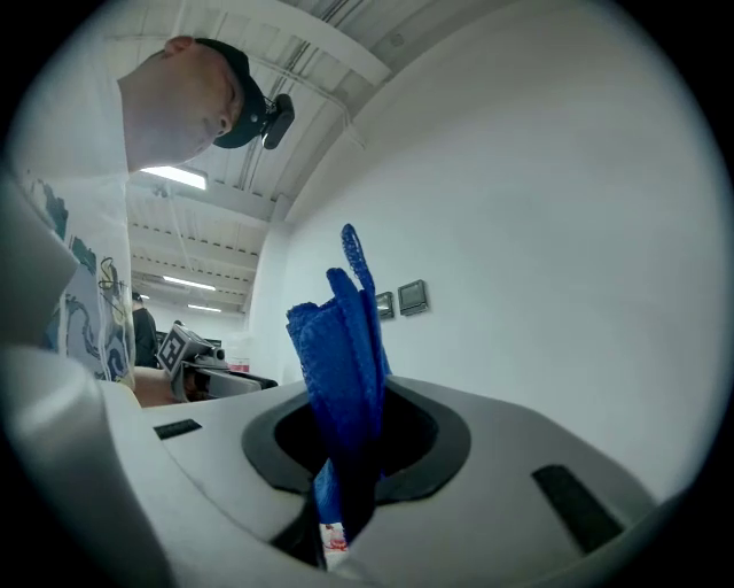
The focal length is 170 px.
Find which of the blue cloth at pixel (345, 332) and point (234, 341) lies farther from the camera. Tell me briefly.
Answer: Point (234, 341).
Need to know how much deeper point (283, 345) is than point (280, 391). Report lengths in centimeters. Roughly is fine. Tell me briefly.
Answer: Estimated 134 cm.
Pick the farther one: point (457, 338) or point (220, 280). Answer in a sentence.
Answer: Point (220, 280) is deeper.
